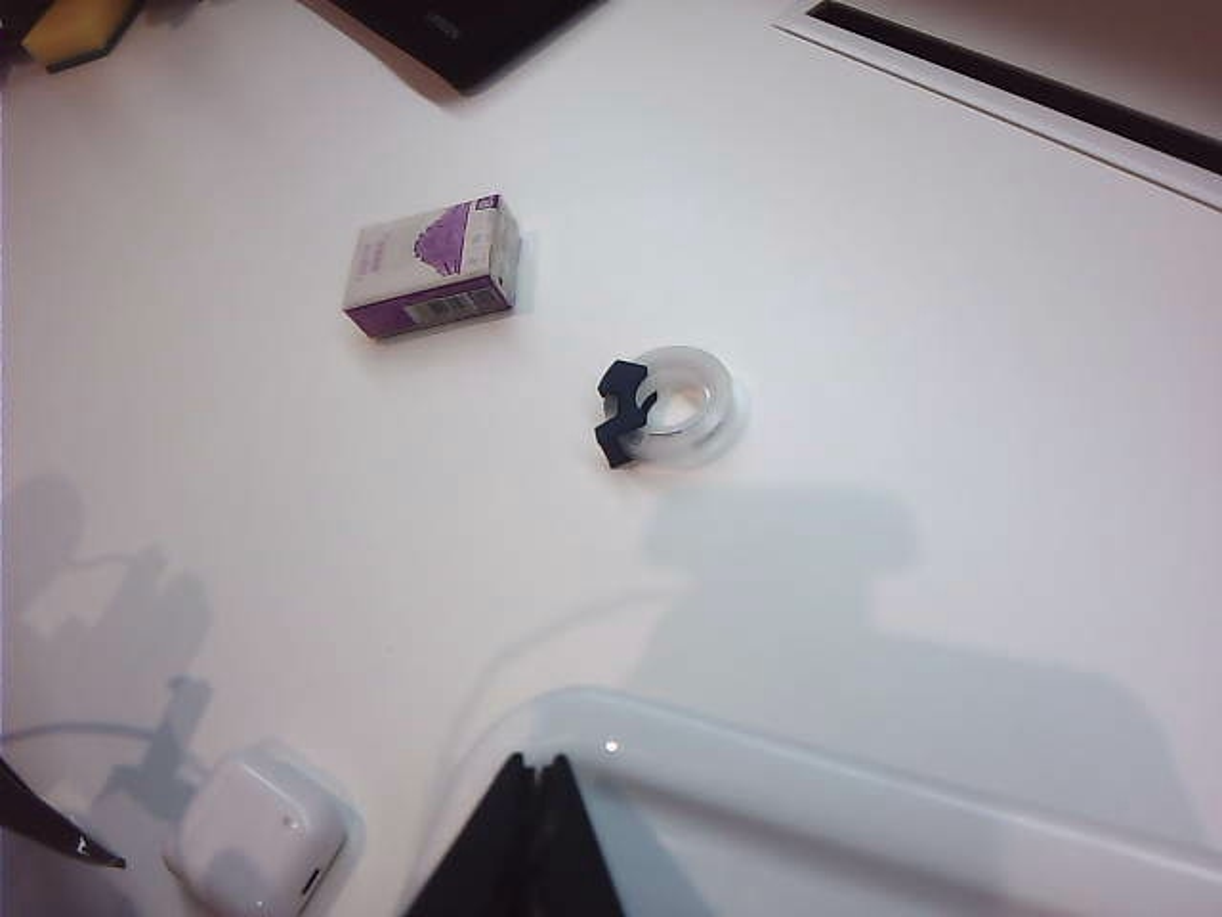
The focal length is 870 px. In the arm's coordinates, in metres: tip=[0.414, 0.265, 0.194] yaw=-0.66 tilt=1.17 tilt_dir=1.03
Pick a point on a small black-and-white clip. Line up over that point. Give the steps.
Small black-and-white clip: pixel (659, 405)
Spot straight below the gripper: below the picture
Error right in the picture: about -0.024 m
Error up in the picture: about 0.181 m
Picture right, in the arm's axes = (cos(yaw), sin(yaw)) = (cos(-0.66), sin(-0.66)) = (0.790, -0.613)
Picture up, in the arm's axes = (-sin(yaw), cos(yaw)) = (0.613, 0.790)
Move = error right * picture right + error up * picture up = -0.024 * (0.790, -0.613) + 0.181 * (0.613, 0.790) = (0.092, 0.158) m
New position = tip + move = (0.414, 0.265) + (0.092, 0.158) = (0.506, 0.423) m
Distance to move = sqrt(0.092^2 + 0.158^2) = 0.183 m
Lined up before moving (within 0.02 m)? 0.183 >= 0.02, so no
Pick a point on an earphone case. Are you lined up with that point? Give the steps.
Earphone case: pixel (258, 831)
Spot straight below the gripper: below the picture
Error right in the picture: about -0.149 m
Error up in the picture: about 0.032 m
Picture right, in the arm's axes = (cos(yaw), sin(yaw)) = (cos(-0.66), sin(-0.66)) = (0.790, -0.613)
Picture up, in the arm's axes = (-sin(yaw), cos(yaw)) = (0.613, 0.790)
Move = error right * picture right + error up * picture up = -0.149 * (0.790, -0.613) + 0.032 * (0.613, 0.790) = (-0.098, 0.117) m
New position = tip + move = (0.414, 0.265) + (-0.098, 0.117) = (0.316, 0.382) m
Distance to move = sqrt((-0.098)^2 + 0.117^2) = 0.153 m
Lined up (within 0.02 m)? 0.153 >= 0.02, so no
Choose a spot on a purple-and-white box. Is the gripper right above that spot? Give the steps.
Purple-and-white box: pixel (430, 268)
Spot straight below the gripper: below the picture
Error right in the picture: about -0.126 m
Error up in the picture: about 0.267 m
Picture right, in the arm's axes = (cos(yaw), sin(yaw)) = (cos(-0.66), sin(-0.66)) = (0.790, -0.613)
Picture up, in the arm's axes = (-sin(yaw), cos(yaw)) = (0.613, 0.790)
Move = error right * picture right + error up * picture up = -0.126 * (0.790, -0.613) + 0.267 * (0.613, 0.790) = (0.064, 0.288) m
New position = tip + move = (0.414, 0.265) + (0.064, 0.288) = (0.478, 0.553) m
Distance to move = sqrt(0.064^2 + 0.288^2) = 0.295 m
Lined up (within 0.02 m)? 0.295 >= 0.02, so no
